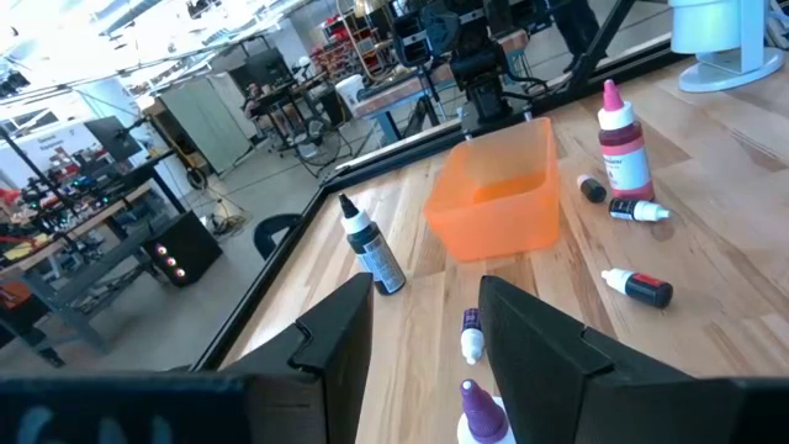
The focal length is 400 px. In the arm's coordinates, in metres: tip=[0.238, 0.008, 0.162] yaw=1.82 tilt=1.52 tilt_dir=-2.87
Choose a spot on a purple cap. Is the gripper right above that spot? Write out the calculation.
Purple cap: at (488, 426)
Spot straight below the gripper: below the picture
Error right in the picture ≈ -0.005 m
Error up in the picture ≈ 0.010 m
Picture right, in the arm's axes = (cos(yaw), sin(yaw)) = (cos(1.82), sin(1.82)) = (-0.247, 0.969)
Picture up, in the arm's axes = (-sin(yaw), cos(yaw)) = (-0.969, -0.247)
Move = error right × picture right + error up × picture up = -0.005 × (-0.247, 0.969) + 0.010 × (-0.969, -0.247) = (-0.008, -0.007) m
Goal = tip + move = (0.238, 0.008) + (-0.008, -0.007) = (0.230, 0.001) m
Distance to move = √((-0.008)² + (-0.007)²) = 0.011 m
Lined up (within 0.02 m)? 0.011 < 0.02, so yes
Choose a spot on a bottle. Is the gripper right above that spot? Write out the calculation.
Bottle: at (365, 238)
Spot straight below the gripper: below the picture
Error right in the picture ≈ -0.085 m
Error up in the picture ≈ 0.275 m
Picture right, in the arm's axes = (cos(yaw), sin(yaw)) = (cos(1.82), sin(1.82)) = (-0.247, 0.969)
Picture up, in the arm's axes = (-sin(yaw), cos(yaw)) = (-0.969, -0.247)
Move = error right × picture right + error up × picture up = -0.085 × (-0.247, 0.969) + 0.275 × (-0.969, -0.247) = (-0.245, -0.150) m
Goal = tip + move = (0.238, 0.008) + (-0.245, -0.150) = (-0.007, -0.142) m
Distance to move = √((-0.245)² + (-0.150)²) = 0.287 m
Lined up (within 0.02 m)? 0.287 ≥ 0.02, so no
